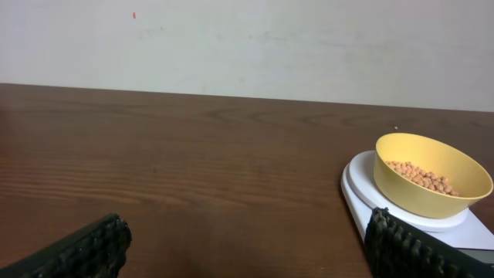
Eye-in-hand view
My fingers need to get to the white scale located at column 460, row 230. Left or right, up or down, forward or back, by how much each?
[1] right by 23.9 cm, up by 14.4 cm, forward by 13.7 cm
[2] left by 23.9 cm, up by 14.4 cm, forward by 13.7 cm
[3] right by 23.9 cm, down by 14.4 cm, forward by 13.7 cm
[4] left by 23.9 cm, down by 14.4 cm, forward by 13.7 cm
[3] right by 23.9 cm, down by 14.4 cm, forward by 13.7 cm
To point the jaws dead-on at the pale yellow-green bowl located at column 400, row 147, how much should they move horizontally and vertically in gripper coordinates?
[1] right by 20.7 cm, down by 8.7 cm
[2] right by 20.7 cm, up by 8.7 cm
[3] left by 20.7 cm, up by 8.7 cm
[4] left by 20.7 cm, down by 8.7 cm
[1] right by 20.7 cm, down by 8.7 cm
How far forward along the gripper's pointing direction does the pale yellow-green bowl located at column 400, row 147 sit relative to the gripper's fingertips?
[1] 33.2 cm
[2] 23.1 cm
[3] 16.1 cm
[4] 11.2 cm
[2] 23.1 cm
